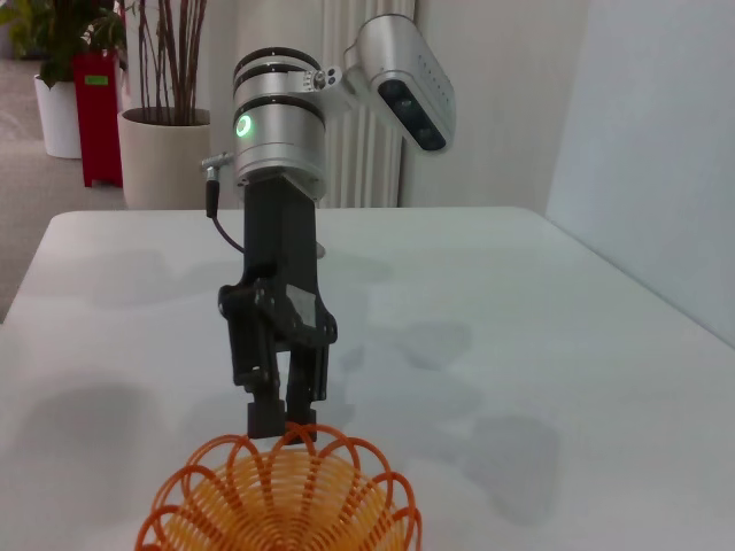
Guess how far point (188,424) is from the lens. Roughly is fine.
around 44 cm

Of point (109,102) and point (238,310), is the latter farther from the camera? Write 1 for yes and 0 for no.
0

How far is point (48,96) from where the picture was taken? Roughly is fine.
around 335 cm

